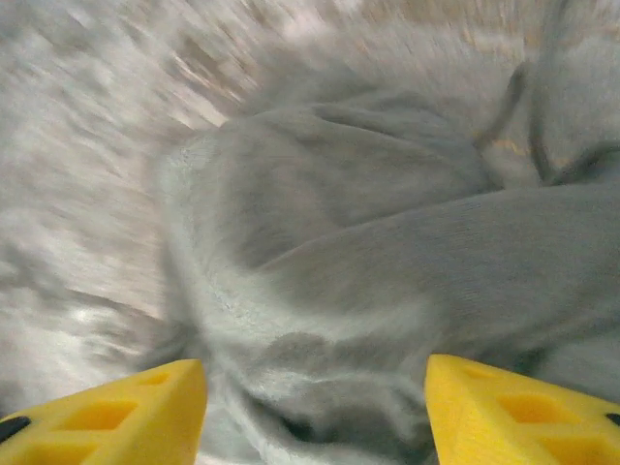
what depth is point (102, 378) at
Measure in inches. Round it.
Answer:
about 14 inches
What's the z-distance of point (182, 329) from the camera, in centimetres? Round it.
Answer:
about 30 centimetres
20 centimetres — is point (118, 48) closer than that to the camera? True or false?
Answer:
false
